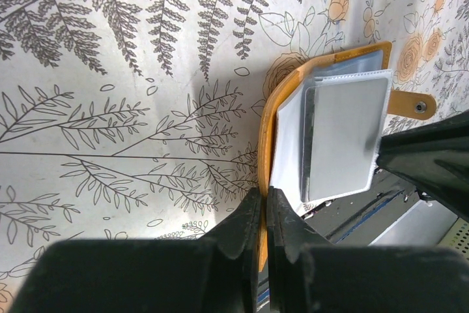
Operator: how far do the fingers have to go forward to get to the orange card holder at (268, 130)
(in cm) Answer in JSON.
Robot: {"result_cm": 1.5}
